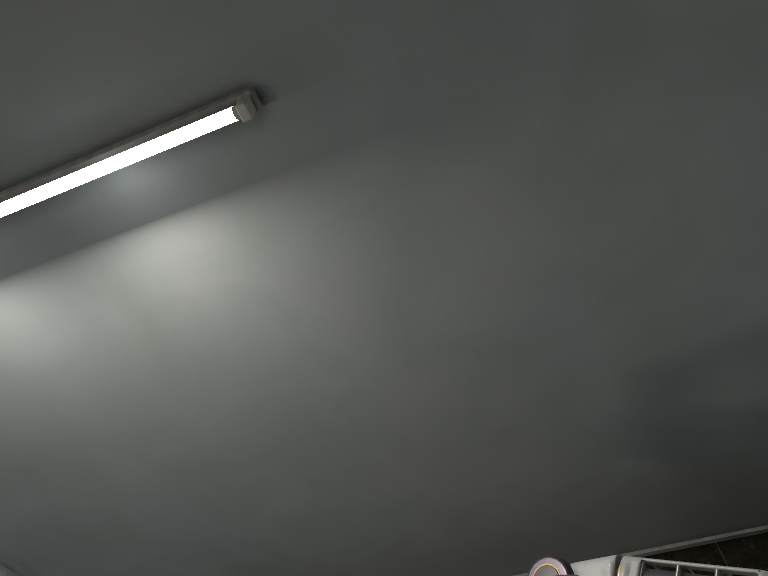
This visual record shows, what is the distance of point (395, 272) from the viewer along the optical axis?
1304 millimetres

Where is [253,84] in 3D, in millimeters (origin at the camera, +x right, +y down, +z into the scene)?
(-239, -372, 1033)

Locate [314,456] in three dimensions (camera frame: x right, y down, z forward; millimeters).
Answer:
(-213, 516, 1728)

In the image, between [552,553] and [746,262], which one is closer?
[746,262]

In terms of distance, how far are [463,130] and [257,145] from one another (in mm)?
403

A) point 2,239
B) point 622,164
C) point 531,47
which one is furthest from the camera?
point 2,239

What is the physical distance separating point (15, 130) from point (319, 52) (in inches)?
23.77

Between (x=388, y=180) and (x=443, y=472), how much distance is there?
41.10 inches

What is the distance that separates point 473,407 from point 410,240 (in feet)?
1.97

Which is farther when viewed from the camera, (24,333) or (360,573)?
(360,573)

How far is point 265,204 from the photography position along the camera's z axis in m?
1.19

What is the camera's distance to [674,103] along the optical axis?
3.524 feet

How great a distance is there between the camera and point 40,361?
1453mm

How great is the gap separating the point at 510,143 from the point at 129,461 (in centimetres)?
144.3

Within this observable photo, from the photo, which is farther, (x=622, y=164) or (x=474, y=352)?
(x=474, y=352)

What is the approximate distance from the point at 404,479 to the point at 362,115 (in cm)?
120.4

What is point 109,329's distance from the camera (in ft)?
4.56

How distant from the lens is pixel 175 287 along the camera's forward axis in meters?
1.32

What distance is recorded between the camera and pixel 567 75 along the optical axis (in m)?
1.04

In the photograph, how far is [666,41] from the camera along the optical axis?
1.00 metres

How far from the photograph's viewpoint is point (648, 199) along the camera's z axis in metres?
1.20

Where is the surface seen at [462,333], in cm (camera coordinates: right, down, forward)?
(19.8, 11.5, 142.7)

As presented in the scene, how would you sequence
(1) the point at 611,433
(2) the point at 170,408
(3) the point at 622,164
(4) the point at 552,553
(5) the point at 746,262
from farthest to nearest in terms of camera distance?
1. (4) the point at 552,553
2. (1) the point at 611,433
3. (2) the point at 170,408
4. (5) the point at 746,262
5. (3) the point at 622,164
